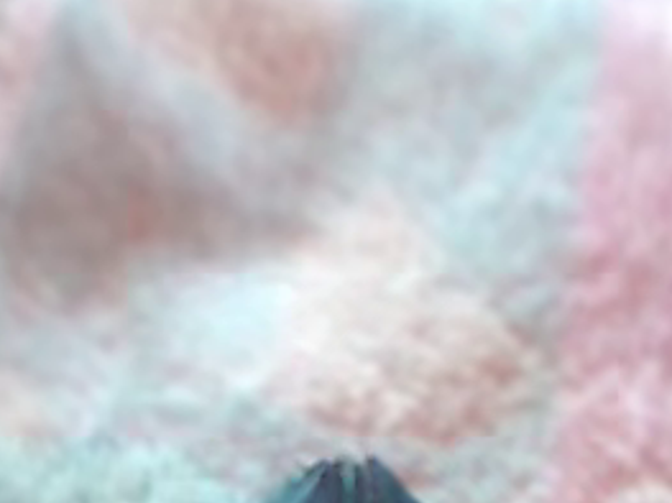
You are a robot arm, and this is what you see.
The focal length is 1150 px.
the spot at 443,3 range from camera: 18.4 cm
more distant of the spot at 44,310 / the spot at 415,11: the spot at 415,11
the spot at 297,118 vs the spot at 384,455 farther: the spot at 297,118
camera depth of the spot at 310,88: 16.9 cm
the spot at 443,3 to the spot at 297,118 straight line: 3.6 cm
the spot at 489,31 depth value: 18.1 cm
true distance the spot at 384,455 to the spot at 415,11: 7.7 cm
